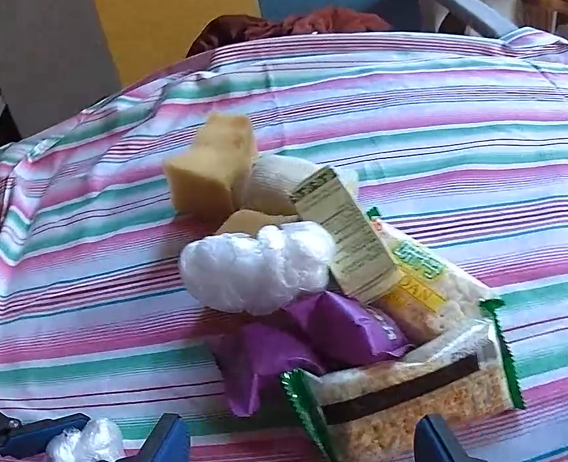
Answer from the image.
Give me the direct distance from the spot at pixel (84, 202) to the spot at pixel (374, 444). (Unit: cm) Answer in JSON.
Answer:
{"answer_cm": 34.2}
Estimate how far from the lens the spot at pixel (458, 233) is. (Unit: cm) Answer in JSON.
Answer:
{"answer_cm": 26.4}
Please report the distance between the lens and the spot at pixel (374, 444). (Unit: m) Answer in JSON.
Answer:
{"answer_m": 0.158}
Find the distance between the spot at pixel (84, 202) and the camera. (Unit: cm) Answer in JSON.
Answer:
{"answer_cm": 36.6}
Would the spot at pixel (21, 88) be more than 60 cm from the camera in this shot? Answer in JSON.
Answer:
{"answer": true}
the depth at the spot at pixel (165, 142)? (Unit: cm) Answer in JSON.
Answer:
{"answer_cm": 40.7}
